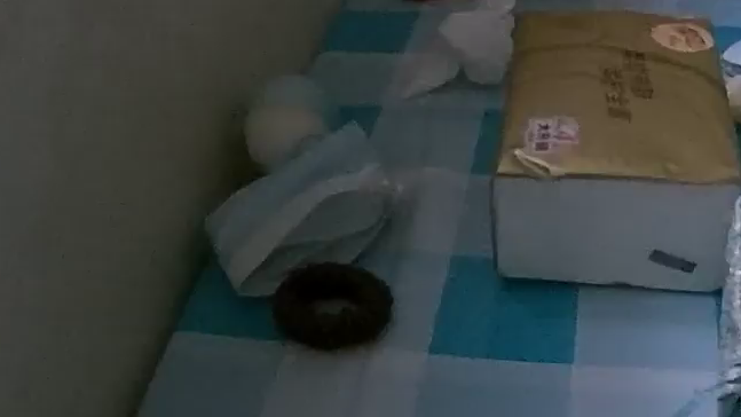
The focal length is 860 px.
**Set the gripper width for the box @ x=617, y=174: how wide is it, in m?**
To grasp the box @ x=617, y=174, the gripper must open about 0.090 metres.

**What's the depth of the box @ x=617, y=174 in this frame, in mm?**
The camera is separated from the box @ x=617, y=174 by 303 millimetres.

